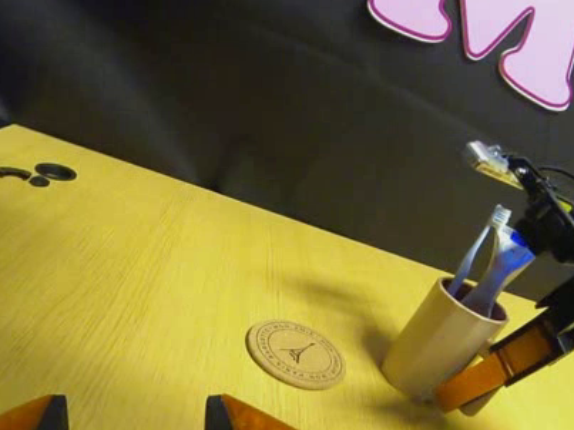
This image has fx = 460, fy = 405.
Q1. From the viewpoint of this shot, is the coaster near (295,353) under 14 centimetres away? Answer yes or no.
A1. No.

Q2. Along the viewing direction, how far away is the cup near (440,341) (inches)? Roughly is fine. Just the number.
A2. 14

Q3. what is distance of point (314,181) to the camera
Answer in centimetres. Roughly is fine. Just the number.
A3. 65

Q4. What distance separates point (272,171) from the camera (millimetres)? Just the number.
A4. 638

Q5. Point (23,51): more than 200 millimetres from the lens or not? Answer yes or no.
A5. Yes.

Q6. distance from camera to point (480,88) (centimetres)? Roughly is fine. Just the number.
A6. 58

